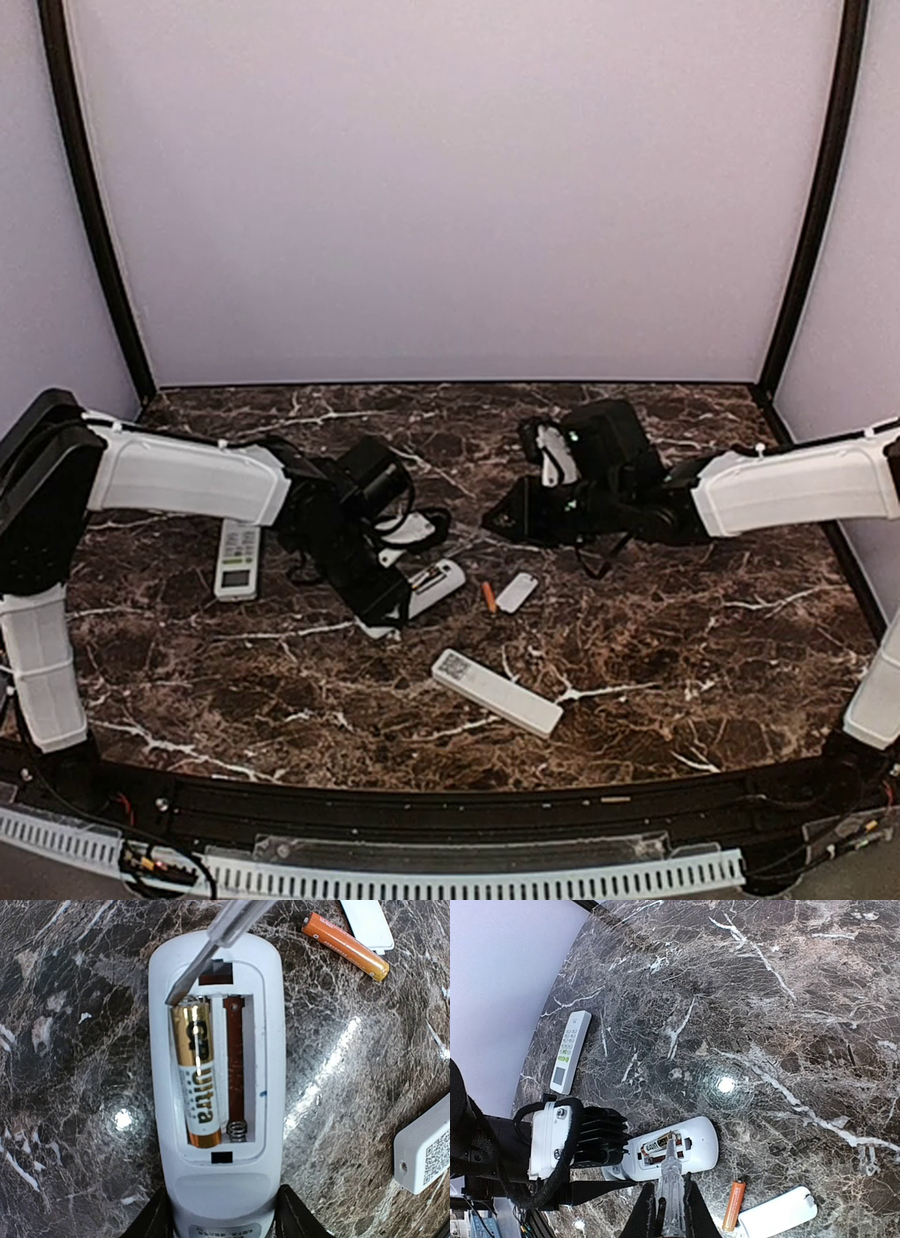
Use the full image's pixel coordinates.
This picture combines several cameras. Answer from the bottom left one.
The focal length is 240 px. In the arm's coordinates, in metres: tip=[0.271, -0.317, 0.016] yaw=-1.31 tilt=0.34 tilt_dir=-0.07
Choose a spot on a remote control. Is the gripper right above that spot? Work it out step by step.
Remote control: at (218, 1178)
Where the gripper would land: (225, 1197)
Gap right in the picture ≈ -0.003 m
Gap up in the picture ≈ 0.020 m
Picture right, in the arm's axes = (cos(yaw), sin(yaw)) = (cos(-1.31), sin(-1.31)) = (0.258, -0.966)
Picture up, in the arm's axes = (-sin(yaw), cos(yaw)) = (0.966, 0.258)
Move = gap right · picture right + gap up · picture up = -0.003 · (0.258, -0.966) + 0.020 · (0.966, 0.258) = (0.019, 0.008) m
Goal = tip + move = (0.271, -0.317) + (0.019, 0.008) = (0.290, -0.309) m
Distance to move = √(0.019² + 0.008²) = 0.021 m
Lined up (within 0.02 m)? 0.021 ≥ 0.02, so no
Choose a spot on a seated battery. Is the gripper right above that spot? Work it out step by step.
Seated battery: at (194, 1073)
Where the gripper would land: (225, 1197)
Gap right in the picture ≈ -0.010 m
Gap up in the picture ≈ 0.056 m
Picture right, in the arm's axes = (cos(yaw), sin(yaw)) = (cos(-1.31), sin(-1.31)) = (0.258, -0.966)
Picture up, in the arm's axes = (-sin(yaw), cos(yaw)) = (0.966, 0.258)
Move = gap right · picture right + gap up · picture up = -0.010 · (0.258, -0.966) + 0.056 · (0.966, 0.258) = (0.052, 0.024) m
Goal = tip + move = (0.271, -0.317) + (0.052, 0.024) = (0.323, -0.293) m
Distance to move = √(0.052² + 0.024²) = 0.057 m
Lined up (within 0.02 m)? 0.057 ≥ 0.02, so no
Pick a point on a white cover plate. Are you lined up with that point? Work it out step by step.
White cover plate: at (368, 922)
Where the gripper would land: (225, 1197)
Gap right in the picture ≈ 0.072 m
Gap up in the picture ≈ 0.124 m
Picture right, in the arm's axes = (cos(yaw), sin(yaw)) = (cos(-1.31), sin(-1.31)) = (0.258, -0.966)
Picture up, in the arm's axes = (-sin(yaw), cos(yaw)) = (0.966, 0.258)
Move = gap right · picture right + gap up · picture up = 0.072 · (0.258, -0.966) + 0.124 · (0.966, 0.258) = (0.138, -0.038) m
Goal = tip + move = (0.271, -0.317) + (0.138, -0.038) = (0.409, -0.355) m
Distance to move = √(0.138² + (-0.038)²) = 0.143 m
Lined up (within 0.02 m)? 0.143 ≥ 0.02, so no
